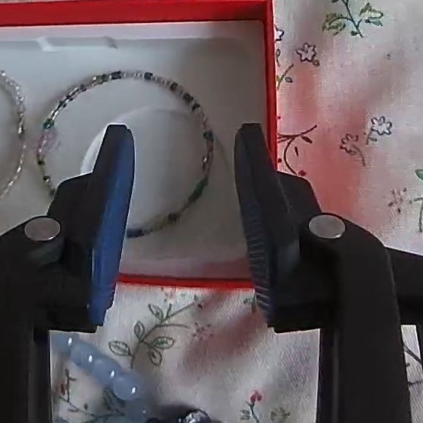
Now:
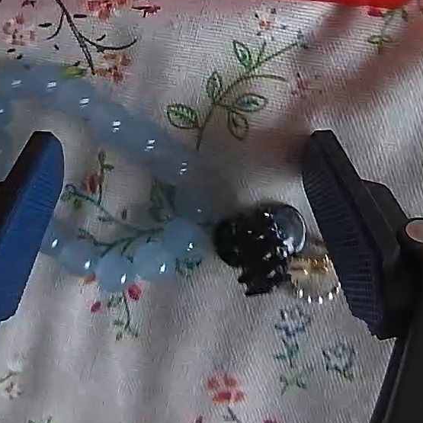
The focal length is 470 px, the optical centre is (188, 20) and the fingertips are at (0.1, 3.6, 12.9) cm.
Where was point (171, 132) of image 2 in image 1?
[113, 358]
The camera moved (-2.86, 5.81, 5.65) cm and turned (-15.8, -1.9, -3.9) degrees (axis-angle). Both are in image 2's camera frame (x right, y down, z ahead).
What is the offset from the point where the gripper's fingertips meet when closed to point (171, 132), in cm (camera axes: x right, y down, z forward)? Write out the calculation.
In image 1: (113, 358)
Lens distortion: too large to triangulate
Estimated depth ≈ 12.9 cm
Right of the camera = (x − centre x) × depth ÷ focal length = (171 − 188) × 12.9 ÷ 470 = -0.5 cm
Down from the camera = (y − centre y) × depth ÷ focal length = (132 − 20) × 12.9 ÷ 470 = 3.1 cm
Offset = (right, down, depth) − fingertips = (-0.5, 3.1, 12.9) − (0.1, 3.6, 12.9) = (-0.6, -0.5, 0.0) cm
If I closed now, would that point be between the fingertips? yes
